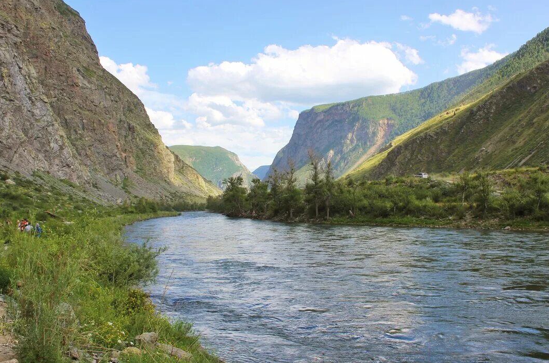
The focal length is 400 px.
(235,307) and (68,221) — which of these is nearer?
(235,307)

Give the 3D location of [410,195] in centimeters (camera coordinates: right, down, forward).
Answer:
(2327, 233, 6731)

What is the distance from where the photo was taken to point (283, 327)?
586 inches

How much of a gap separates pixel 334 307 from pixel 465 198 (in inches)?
2007

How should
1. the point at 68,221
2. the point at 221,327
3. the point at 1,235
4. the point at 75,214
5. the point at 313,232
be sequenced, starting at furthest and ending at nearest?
the point at 313,232, the point at 75,214, the point at 68,221, the point at 1,235, the point at 221,327

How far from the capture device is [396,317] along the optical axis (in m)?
15.5

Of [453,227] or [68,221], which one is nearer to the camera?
[68,221]

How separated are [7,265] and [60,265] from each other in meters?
8.52

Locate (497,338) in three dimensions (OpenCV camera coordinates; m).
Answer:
(7.32, 5.18, 12.81)

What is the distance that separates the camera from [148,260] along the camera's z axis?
18669 mm

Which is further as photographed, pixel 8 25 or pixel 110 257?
pixel 8 25

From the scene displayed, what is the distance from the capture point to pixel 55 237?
65.0 ft

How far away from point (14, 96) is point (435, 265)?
84588mm

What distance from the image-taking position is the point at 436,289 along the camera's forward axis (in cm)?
1974

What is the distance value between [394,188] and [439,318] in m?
59.8

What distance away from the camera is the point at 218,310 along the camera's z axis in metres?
17.2

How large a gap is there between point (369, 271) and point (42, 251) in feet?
63.2

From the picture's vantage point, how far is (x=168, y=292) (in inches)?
796

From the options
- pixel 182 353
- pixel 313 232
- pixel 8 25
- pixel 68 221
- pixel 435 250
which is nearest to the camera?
pixel 182 353

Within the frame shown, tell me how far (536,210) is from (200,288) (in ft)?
150

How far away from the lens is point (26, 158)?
252ft

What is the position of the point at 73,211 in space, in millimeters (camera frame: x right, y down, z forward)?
(-27688, 4128, 55808)

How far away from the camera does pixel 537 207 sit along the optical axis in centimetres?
4887
